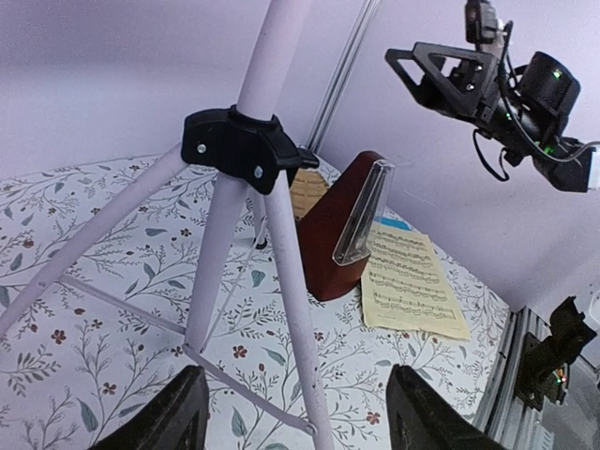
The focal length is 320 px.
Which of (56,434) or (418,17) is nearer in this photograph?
(56,434)

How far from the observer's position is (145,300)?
332 mm

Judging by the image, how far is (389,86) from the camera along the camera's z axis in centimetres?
74.7

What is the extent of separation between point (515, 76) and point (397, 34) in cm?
53.1

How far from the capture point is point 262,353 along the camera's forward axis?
0.33 m

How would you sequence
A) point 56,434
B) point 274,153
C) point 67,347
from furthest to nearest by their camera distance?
1. point 67,347
2. point 56,434
3. point 274,153

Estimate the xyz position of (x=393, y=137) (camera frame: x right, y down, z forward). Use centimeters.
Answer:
(24.6, -21.4, 77.6)

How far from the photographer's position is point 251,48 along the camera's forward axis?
585mm

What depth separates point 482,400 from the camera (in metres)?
0.36

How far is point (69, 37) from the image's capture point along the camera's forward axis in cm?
33.3

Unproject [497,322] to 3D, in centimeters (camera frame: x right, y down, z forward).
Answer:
(39.7, 20.3, 52.7)

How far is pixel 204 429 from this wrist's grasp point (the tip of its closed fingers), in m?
0.04

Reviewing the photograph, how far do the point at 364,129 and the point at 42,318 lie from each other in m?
0.81

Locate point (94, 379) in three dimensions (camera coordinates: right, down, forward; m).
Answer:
(-0.193, 0.150, 0.236)

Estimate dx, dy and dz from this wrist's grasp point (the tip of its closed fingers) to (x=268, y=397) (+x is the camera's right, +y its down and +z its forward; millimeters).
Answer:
(-30, 129, 199)

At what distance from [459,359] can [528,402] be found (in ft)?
0.52

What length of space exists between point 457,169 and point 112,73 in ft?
2.41

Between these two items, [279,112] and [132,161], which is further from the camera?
[279,112]

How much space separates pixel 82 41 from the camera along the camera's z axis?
0.35 meters

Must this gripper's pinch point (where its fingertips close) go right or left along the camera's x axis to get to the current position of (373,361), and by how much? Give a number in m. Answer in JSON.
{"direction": "right", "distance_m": 0.097}

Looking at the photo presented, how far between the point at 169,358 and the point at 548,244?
75.5 centimetres

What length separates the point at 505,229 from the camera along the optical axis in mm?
631

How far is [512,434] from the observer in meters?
0.32

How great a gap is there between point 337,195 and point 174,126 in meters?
0.38

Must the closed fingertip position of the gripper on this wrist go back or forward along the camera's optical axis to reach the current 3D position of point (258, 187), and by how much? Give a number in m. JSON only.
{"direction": "forward", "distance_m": 0.057}

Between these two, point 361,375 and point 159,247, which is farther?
point 159,247

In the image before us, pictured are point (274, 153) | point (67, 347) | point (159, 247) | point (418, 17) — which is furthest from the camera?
point (418, 17)
